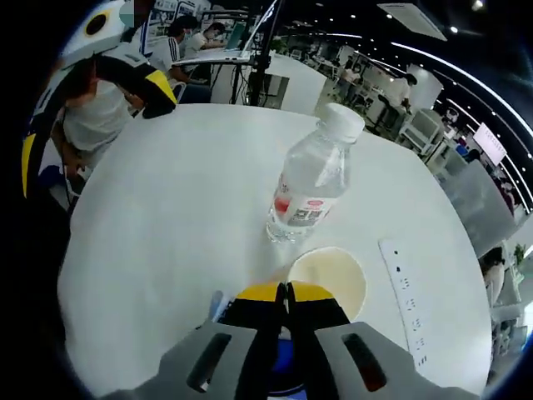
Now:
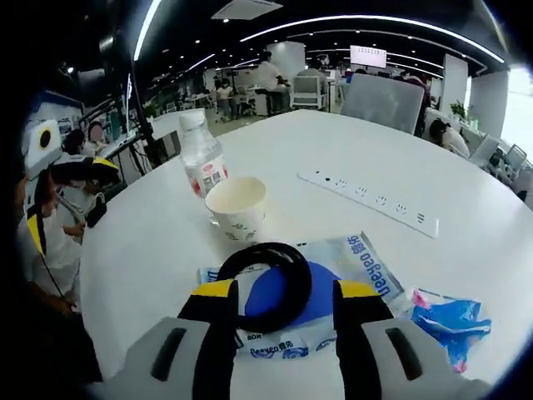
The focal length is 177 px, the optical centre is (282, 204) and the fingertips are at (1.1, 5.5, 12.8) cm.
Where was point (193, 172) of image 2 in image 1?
[293, 193]
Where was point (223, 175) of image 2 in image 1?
[322, 215]
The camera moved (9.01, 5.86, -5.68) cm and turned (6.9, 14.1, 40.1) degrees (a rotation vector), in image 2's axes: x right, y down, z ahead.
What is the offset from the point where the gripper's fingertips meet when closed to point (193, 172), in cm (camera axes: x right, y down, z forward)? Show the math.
Same point in image 1: (293, 193)
Lens distortion: too large to triangulate
Depth ≈ 21.4 cm
Right of the camera ≈ -11.9 cm
Down from the camera ≈ -4.3 cm
From the fingertips = (right, down, depth) - fingertips = (-11.9, -4.3, 21.4) - (1.1, 5.5, 12.8) = (-13.0, -9.8, 8.6) cm
Between the fingers? no
